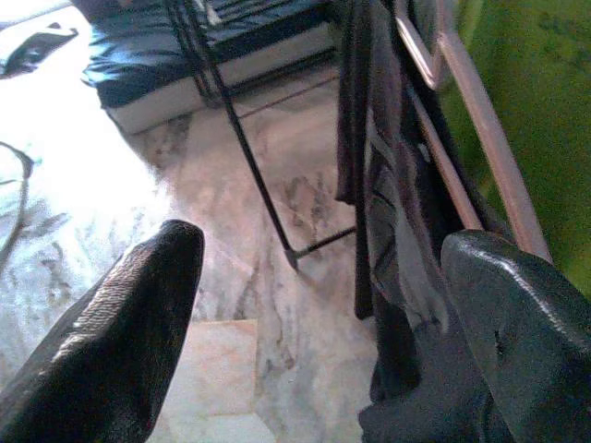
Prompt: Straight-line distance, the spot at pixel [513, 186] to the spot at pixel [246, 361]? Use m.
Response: 0.783

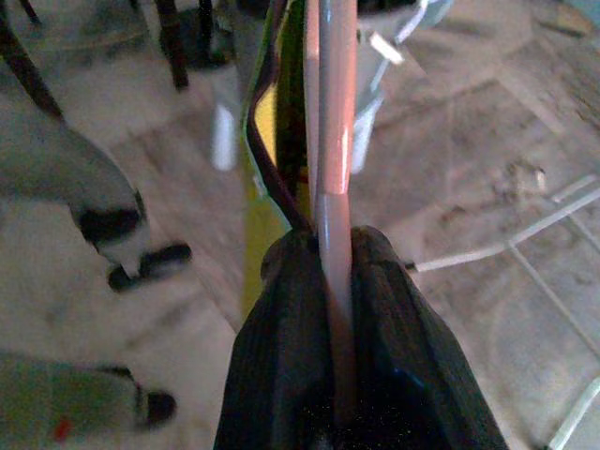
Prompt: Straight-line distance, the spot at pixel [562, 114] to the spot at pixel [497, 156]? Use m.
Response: 0.333

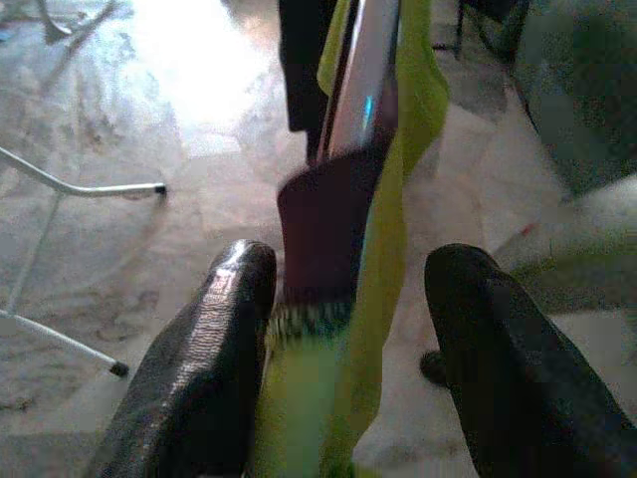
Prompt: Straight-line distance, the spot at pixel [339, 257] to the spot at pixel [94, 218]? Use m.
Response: 1.142

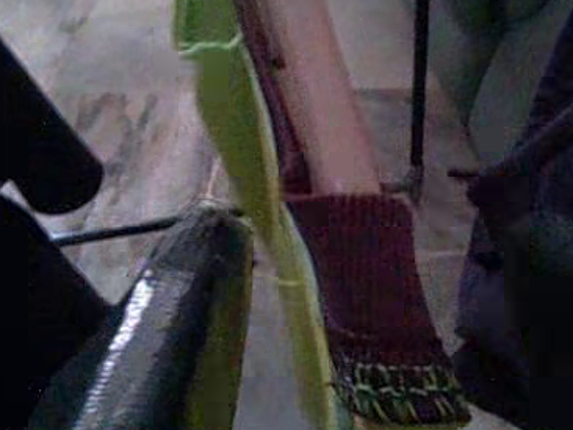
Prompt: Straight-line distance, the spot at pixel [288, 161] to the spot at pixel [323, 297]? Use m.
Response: 0.023

